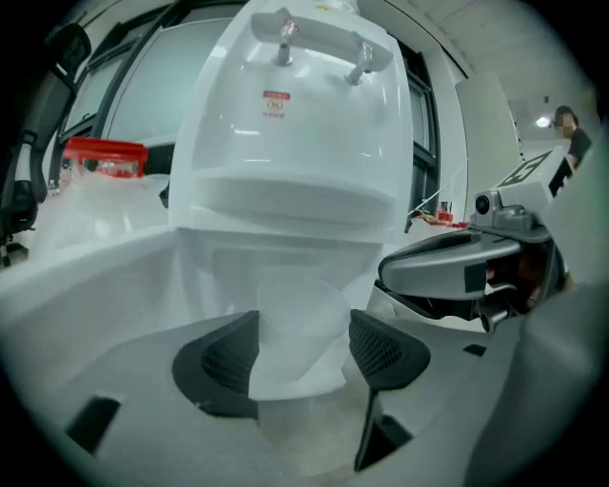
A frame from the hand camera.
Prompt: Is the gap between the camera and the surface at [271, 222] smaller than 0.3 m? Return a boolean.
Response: True

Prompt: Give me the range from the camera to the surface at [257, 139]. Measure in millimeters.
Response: Its depth is about 141 mm.

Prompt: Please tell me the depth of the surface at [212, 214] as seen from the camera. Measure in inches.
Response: Roughly 4.8 in from the viewpoint.

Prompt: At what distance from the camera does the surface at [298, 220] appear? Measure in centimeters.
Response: Roughly 13.9 cm from the viewpoint.

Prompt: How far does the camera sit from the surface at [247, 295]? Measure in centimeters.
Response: 19.9 cm, roughly.

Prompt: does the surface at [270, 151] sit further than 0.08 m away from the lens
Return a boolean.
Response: True

